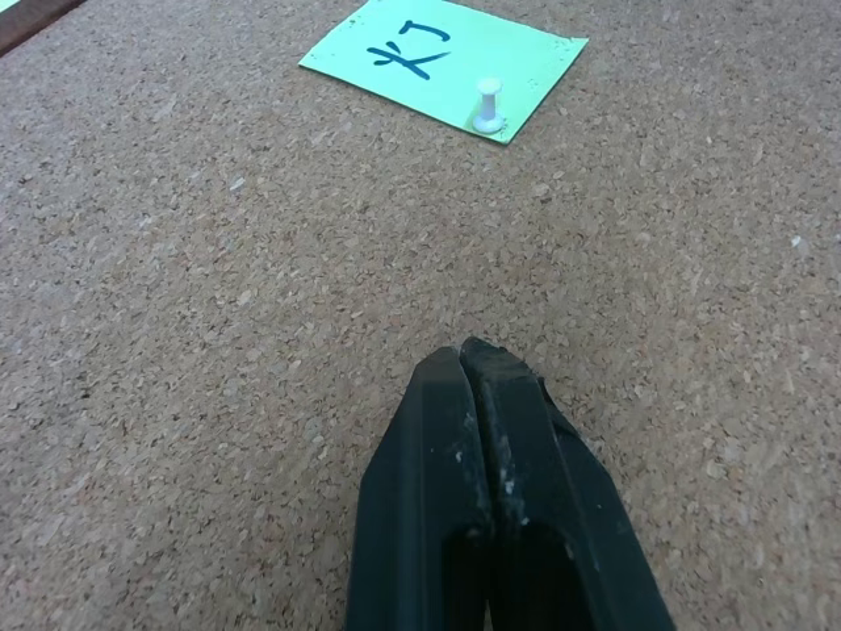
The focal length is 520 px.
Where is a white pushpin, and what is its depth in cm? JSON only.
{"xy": [489, 121], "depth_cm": 14.1}
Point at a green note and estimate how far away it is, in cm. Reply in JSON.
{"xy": [418, 53], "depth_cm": 16.0}
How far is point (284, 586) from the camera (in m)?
0.088
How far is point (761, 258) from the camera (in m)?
0.117
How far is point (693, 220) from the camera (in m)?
0.123
